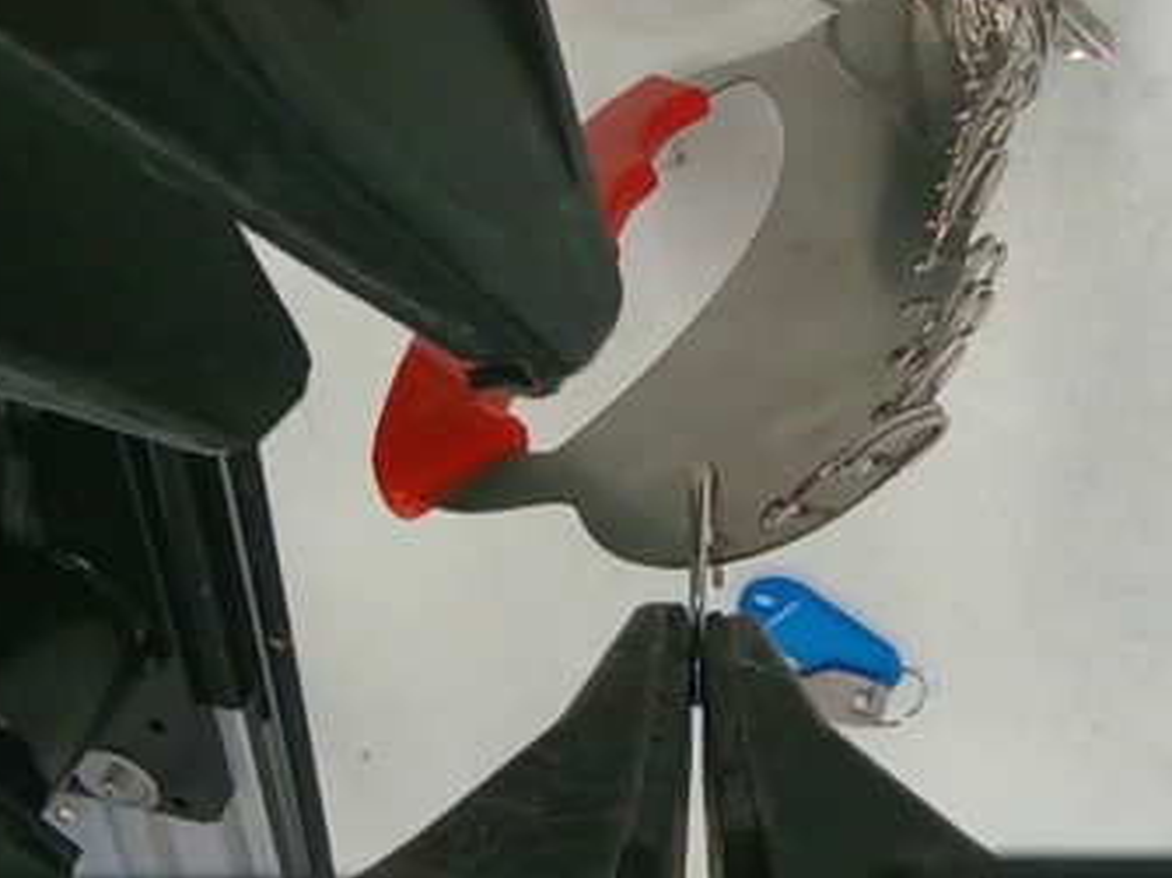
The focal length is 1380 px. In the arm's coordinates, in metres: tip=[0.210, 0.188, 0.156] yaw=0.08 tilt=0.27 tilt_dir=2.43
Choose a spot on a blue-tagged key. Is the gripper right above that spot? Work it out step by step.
Blue-tagged key: pixel (848, 669)
Where the gripper would land: (848, 94)
Error right in the picture ≈ 0.010 m
Error up in the picture ≈ -0.163 m
Picture right, in the arm's axes = (cos(yaw), sin(yaw)) = (cos(0.08), sin(0.08)) = (0.997, 0.080)
Picture up, in the arm's axes = (-sin(yaw), cos(yaw)) = (-0.080, 0.997)
Move = error right × picture right + error up × picture up = 0.010 × (0.997, 0.080) + (-0.163) × (-0.080, 0.997) = (0.023, -0.162) m
Goal = tip + move = (0.210, 0.188) + (0.023, -0.162) = (0.233, 0.026) m
Length of the move = √(0.023² + (-0.162)²) = 0.164 m
Lined up (within 0.02 m)? 0.164 ≥ 0.02, so no
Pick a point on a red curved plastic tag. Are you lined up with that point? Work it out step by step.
Red curved plastic tag: pixel (442, 435)
Where the gripper would land: (848, 94)
Error right in the picture ≈ -0.039 m
Error up in the picture ≈ -0.001 m
Picture right, in the arm's axes = (cos(yaw), sin(yaw)) = (cos(0.08), sin(0.08)) = (0.997, 0.080)
Picture up, in the arm's axes = (-sin(yaw), cos(yaw)) = (-0.080, 0.997)
Move = error right × picture right + error up × picture up = -0.039 × (0.997, 0.080) + (-0.001) × (-0.080, 0.997) = (-0.039, -0.004) m
Goal = tip + move = (0.210, 0.188) + (-0.039, -0.004) = (0.171, 0.184) m
Length of the move = √((-0.039)² + (-0.004)²) = 0.039 m
Lined up (within 0.02 m)? 0.039 ≥ 0.02, so no
